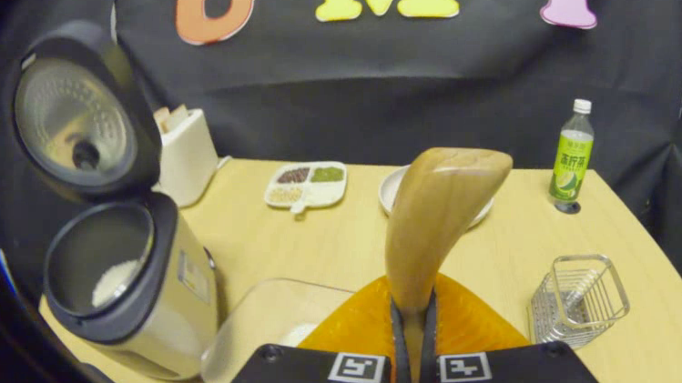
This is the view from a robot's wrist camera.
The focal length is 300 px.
- Guess how far the spot at x=457, y=299 is from the lens. Use m. Just the number.
= 0.110
- Which is the more faraway one, the spot at x=465, y=111 or the wooden spoon at x=436, y=217?
= spot at x=465, y=111
- distance camera the spot at x=545, y=37
Use m. Just the number.
= 0.467
- What is the Euclidean distance between the spot at x=465, y=111 and the wooden spoon at x=436, y=217 in m? Just the number.
= 0.643
- what is distance of the spot at x=457, y=289 to the camera
Use m. Just the number.
= 0.119
- The spot at x=289, y=341 nearer to the lens than the spot at x=179, y=193? Answer yes or no.
= yes
- Can you tell how far the spot at x=473, y=272 is from the camera in m? Just the number.
= 0.344
